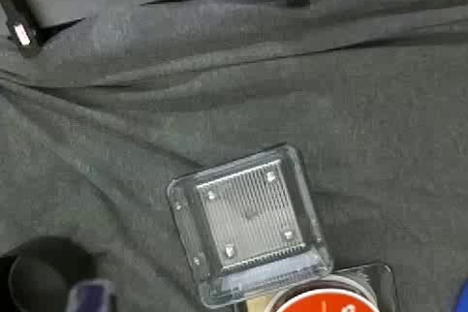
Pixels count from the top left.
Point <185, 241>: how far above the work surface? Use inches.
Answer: Its height is 1.2 inches.
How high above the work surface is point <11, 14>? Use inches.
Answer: Its height is 1.0 inches.
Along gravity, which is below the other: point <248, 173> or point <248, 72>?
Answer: Point <248, 72> is lower.
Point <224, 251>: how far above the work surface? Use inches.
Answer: Its height is 1.1 inches.
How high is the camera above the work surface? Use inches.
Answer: The camera is at 24.3 inches.
